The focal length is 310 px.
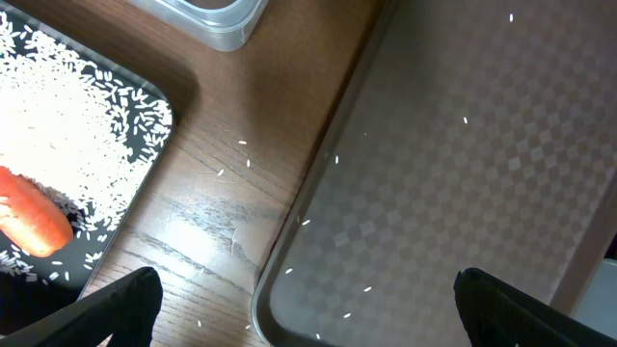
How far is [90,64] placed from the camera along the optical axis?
21.4 cm

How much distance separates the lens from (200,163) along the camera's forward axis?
23.9 cm

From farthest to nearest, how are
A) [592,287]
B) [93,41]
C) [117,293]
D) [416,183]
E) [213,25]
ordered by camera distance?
[592,287] > [416,183] > [93,41] > [213,25] > [117,293]

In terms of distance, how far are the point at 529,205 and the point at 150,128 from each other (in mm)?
335

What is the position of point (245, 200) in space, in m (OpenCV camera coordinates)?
(-0.052, 0.021, 0.248)

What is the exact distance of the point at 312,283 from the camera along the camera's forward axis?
0.265m

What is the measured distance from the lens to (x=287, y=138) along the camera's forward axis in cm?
24.8

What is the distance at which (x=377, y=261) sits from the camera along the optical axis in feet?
0.895

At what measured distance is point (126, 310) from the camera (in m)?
0.078

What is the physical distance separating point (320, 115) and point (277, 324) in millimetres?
178

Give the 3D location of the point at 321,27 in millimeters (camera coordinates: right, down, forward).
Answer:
(8, -113, 241)

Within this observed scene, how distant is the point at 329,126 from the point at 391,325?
0.189 meters

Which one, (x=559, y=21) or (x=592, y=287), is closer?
(x=559, y=21)

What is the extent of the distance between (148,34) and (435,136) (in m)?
0.236

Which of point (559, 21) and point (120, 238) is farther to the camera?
point (559, 21)

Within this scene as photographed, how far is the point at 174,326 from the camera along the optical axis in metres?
0.252

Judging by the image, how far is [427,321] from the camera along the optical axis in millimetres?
291

